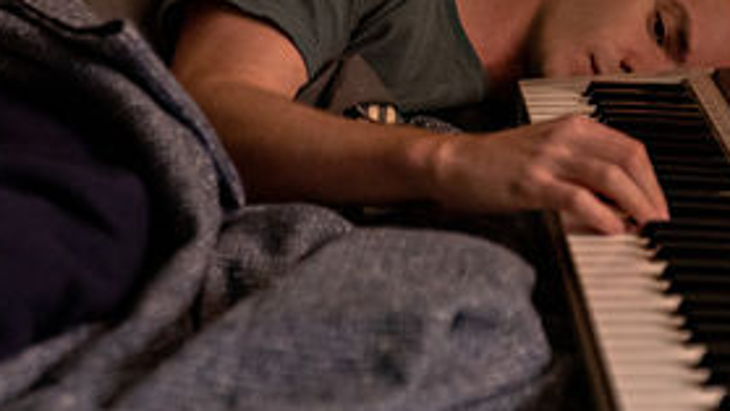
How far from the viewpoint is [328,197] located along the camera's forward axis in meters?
1.41

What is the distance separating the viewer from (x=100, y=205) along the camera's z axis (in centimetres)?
115

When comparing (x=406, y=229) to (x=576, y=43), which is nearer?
(x=406, y=229)

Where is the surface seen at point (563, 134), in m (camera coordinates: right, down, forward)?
(0.15, -0.05, 1.29)

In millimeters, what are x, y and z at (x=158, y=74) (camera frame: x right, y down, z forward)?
(-151, -96, 1223)

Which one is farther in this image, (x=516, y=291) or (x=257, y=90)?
(x=257, y=90)

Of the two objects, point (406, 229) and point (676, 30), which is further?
point (676, 30)

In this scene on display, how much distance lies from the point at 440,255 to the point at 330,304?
0.11 metres

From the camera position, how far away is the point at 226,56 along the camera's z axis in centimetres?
151

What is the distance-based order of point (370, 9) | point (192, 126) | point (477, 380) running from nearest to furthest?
point (477, 380), point (192, 126), point (370, 9)

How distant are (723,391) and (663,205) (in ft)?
0.96

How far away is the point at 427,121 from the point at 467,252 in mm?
519

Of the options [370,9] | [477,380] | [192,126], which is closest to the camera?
[477,380]

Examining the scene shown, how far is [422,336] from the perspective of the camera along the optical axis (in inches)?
41.3

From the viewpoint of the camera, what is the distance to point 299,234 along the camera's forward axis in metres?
1.23

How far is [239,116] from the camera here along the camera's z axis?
142cm

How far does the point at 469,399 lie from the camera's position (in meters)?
1.06

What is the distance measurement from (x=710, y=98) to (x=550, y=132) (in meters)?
0.31

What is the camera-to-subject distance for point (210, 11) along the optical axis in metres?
1.56

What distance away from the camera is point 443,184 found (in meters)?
1.33

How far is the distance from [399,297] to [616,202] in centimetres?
27

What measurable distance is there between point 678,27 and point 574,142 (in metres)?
0.56

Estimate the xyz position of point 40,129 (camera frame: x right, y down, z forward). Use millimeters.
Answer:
(-235, -55, 1216)
